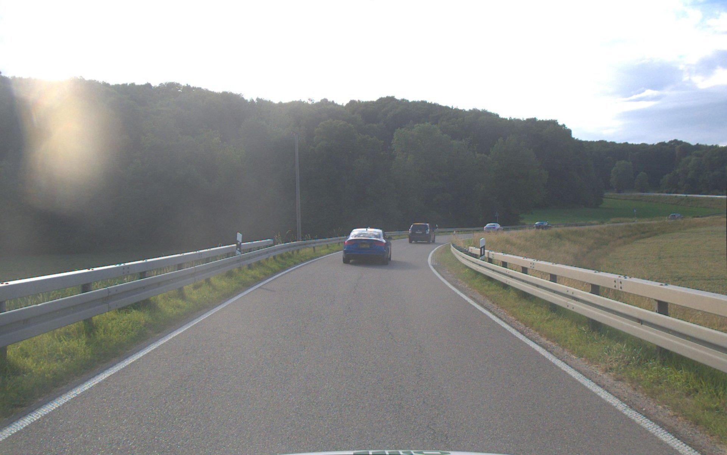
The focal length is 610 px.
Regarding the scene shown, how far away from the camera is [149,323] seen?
9.33 m

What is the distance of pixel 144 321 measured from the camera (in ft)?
30.5

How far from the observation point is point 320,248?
33.9m

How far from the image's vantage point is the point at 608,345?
315 inches

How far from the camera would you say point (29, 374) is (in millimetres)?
6367

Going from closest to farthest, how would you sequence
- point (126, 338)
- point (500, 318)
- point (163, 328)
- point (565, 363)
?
point (565, 363) → point (126, 338) → point (163, 328) → point (500, 318)

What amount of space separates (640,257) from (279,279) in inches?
2668

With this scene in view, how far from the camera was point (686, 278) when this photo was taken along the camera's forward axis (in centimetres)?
5465

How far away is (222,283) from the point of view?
14.5 metres

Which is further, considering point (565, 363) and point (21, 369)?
point (565, 363)

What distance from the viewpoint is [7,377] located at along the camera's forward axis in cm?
609

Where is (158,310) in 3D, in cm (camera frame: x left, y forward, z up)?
(351, 1016, -137)

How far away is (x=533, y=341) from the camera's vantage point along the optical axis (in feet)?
29.7

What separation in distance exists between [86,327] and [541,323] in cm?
674

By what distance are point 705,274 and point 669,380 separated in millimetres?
57353

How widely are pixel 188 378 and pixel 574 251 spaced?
78695 millimetres

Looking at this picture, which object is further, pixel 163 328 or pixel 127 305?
pixel 163 328

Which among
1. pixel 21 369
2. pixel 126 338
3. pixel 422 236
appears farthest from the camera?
pixel 422 236

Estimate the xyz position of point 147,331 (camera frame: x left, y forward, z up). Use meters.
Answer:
(3.25, 8.96, -1.51)

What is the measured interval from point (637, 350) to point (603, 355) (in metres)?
0.46

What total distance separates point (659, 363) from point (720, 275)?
57.7 m

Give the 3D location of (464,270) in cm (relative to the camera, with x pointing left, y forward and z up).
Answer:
(-330, 2136, -155)

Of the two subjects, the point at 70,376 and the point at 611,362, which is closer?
the point at 70,376
